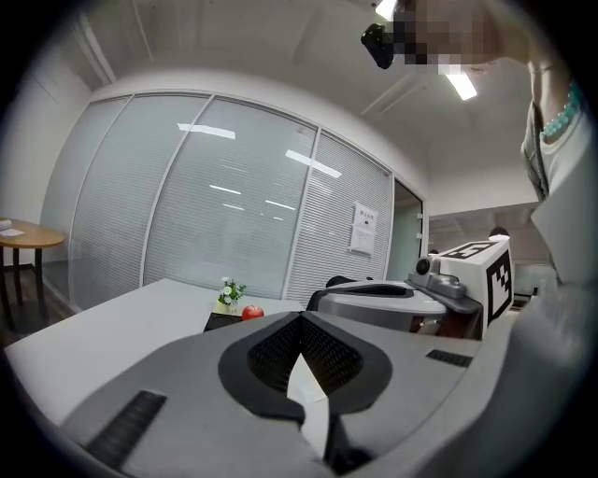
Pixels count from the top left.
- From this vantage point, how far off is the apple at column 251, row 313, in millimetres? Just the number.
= 439
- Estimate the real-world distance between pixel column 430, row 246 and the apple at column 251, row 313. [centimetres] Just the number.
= 368.7
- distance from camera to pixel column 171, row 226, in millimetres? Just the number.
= 806
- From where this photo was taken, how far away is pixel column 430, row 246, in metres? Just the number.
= 2.474
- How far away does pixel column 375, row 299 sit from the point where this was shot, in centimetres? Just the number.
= 10.0
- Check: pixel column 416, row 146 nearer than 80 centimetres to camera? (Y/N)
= N
